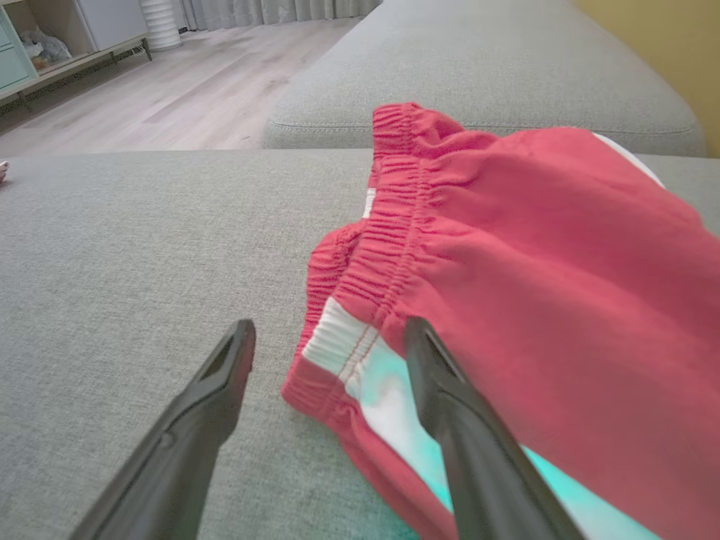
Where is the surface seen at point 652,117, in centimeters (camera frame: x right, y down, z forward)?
(32.6, -17.0, 44.9)

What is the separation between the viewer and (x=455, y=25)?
71.7 cm

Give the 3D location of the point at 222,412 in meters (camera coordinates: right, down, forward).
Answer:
(-0.029, 0.030, 0.074)

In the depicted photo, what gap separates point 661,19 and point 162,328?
0.88 metres

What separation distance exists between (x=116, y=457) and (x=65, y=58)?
9.230ft

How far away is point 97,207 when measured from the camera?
0.26 meters

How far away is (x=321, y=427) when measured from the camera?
0.13m

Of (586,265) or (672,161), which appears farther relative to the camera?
(672,161)

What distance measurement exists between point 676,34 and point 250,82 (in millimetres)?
1749

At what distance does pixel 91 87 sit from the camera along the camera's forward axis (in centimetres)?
211.2

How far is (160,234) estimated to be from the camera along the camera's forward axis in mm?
221

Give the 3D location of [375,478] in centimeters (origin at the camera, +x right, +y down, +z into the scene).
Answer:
(0.5, 6.4, 11.0)

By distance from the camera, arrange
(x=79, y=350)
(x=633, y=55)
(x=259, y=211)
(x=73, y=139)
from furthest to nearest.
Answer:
(x=73, y=139) > (x=633, y=55) > (x=259, y=211) > (x=79, y=350)

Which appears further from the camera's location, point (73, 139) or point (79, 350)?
point (73, 139)

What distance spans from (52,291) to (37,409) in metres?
0.08

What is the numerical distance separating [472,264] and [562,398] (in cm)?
4.8

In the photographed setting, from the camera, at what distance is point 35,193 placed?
0.29 meters

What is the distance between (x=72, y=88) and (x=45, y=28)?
34.0 centimetres

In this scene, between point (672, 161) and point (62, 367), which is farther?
point (672, 161)

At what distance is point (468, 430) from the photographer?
2.85 inches

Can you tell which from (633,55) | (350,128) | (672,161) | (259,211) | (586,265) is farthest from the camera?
(633,55)

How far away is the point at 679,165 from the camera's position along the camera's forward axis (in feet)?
0.95

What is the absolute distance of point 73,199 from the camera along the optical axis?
0.28 m
